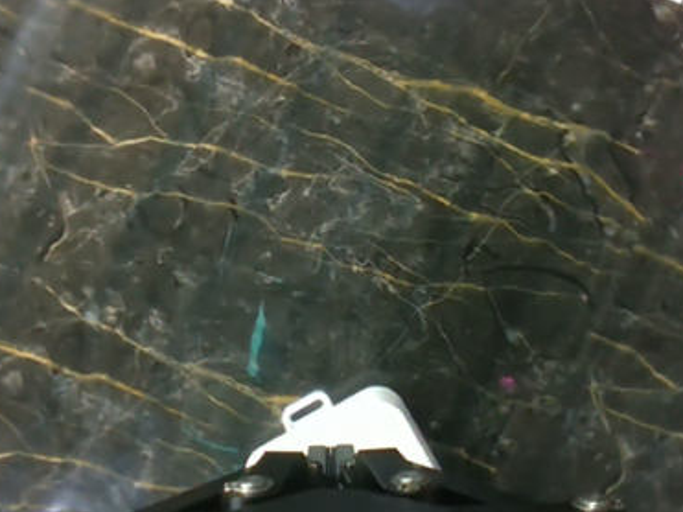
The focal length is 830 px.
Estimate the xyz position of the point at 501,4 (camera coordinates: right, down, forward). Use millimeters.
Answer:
(65, -103, 336)

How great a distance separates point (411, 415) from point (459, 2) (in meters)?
0.17

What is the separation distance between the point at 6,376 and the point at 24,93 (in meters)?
0.12

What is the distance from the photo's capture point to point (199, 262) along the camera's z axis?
34.8cm

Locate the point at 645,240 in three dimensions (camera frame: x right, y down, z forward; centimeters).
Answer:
(12.5, -0.7, 34.2)

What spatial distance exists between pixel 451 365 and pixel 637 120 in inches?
4.97

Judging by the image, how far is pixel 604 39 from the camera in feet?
1.10

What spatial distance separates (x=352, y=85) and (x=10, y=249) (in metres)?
0.16

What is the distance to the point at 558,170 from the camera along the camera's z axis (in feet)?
1.12

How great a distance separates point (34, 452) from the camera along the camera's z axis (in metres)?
0.36

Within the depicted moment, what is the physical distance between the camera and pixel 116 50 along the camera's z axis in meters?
0.34

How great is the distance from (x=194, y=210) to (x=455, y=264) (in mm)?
111

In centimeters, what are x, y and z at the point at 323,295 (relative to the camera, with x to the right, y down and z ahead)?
(-0.8, 1.7, 34.8)

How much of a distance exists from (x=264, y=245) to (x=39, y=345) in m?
0.10

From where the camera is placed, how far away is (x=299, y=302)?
1.143ft

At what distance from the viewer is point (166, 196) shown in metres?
0.35

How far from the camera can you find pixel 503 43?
13.29 inches

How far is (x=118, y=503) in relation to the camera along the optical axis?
0.36m
